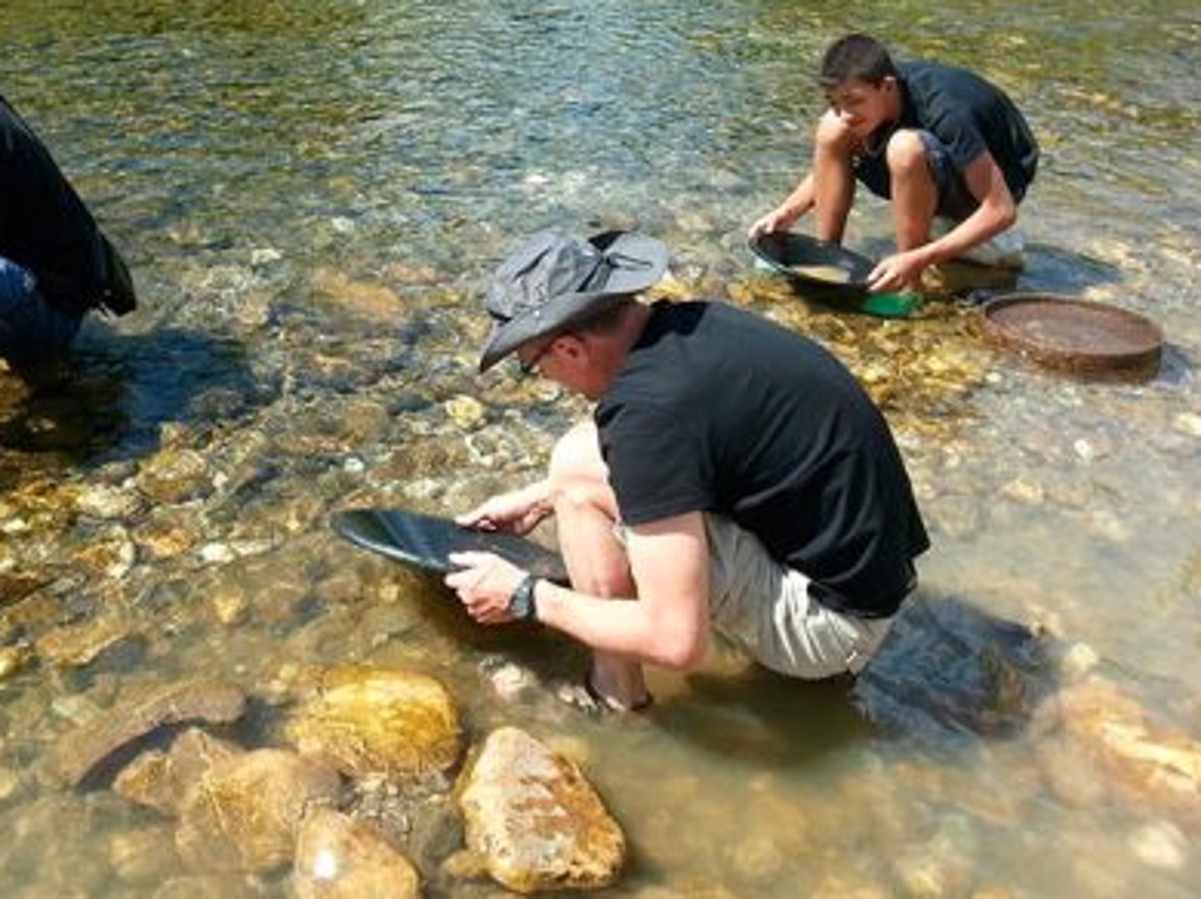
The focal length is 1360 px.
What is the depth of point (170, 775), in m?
3.718
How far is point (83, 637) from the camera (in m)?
4.250
